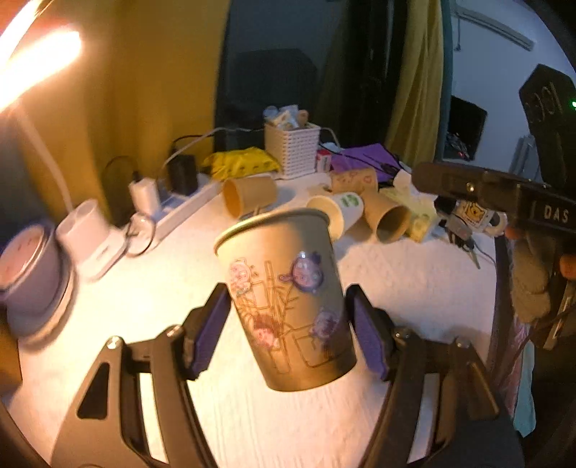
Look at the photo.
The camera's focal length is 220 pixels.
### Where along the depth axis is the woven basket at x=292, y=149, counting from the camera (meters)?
0.442 m

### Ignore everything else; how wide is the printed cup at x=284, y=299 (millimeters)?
51 mm

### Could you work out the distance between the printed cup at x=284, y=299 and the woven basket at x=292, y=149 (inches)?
16.0 in

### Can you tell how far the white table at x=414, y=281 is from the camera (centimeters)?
28.2 cm

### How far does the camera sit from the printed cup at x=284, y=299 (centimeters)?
8.9 cm

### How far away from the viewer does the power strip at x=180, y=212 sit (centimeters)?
34.0 cm

